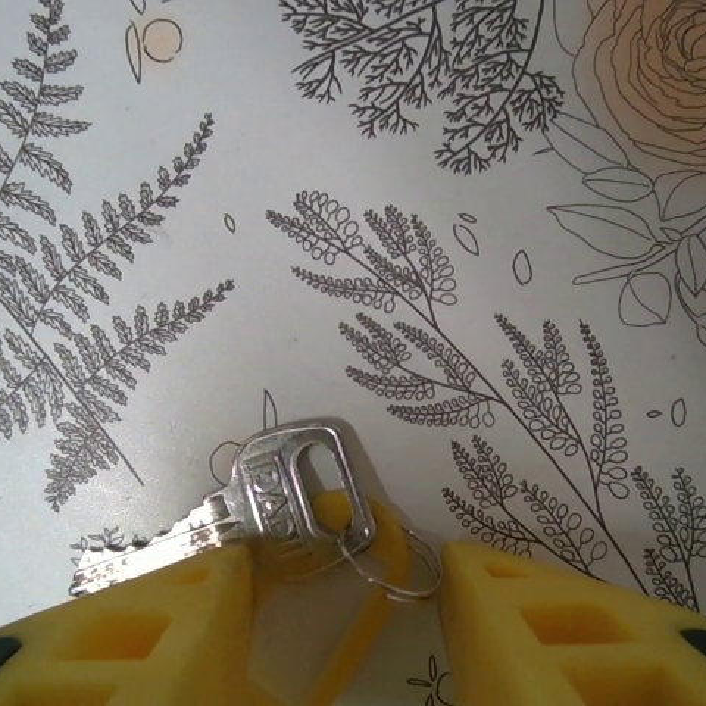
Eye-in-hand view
**How should I move, left or right, to get my gripper in line with the key seen at column 284, row 493?**
Left, judging by the image.

**I'd like the distance from the camera to the key seen at column 284, row 493. In centimetres, please.**
I'd say 9.6 centimeters.

